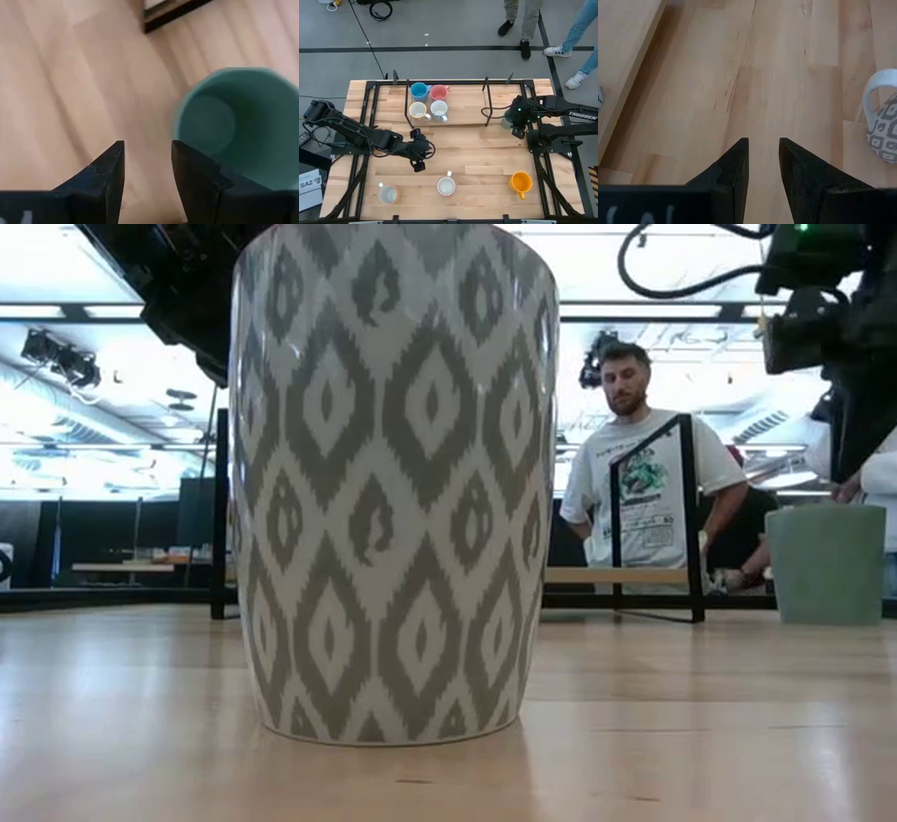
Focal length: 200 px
Is the spot at 210,136 out past 33 centimetres from the camera?
A) No
B) Yes
Answer:
A
Need to know the nearer one: the spot at 234,183 or the spot at 86,107.
A) the spot at 234,183
B) the spot at 86,107
Answer:
A
How far is the green mug at pixel 244,124 from where the picture was taken?
A) 31.9 centimetres
B) 20.1 centimetres
Answer:
B
Tell me the distance from the viewpoint to the spot at 255,62.
A) 42.0 centimetres
B) 22.8 centimetres
Answer:
B
Which has the larger distance to the camera, the spot at 242,192 or the spot at 25,100?
A) the spot at 25,100
B) the spot at 242,192
Answer:
A
Report the point-to-point distance between the spot at 69,62 and the green mug at pixel 244,124.
A) 31.0 centimetres
B) 19.8 centimetres
Answer:
B
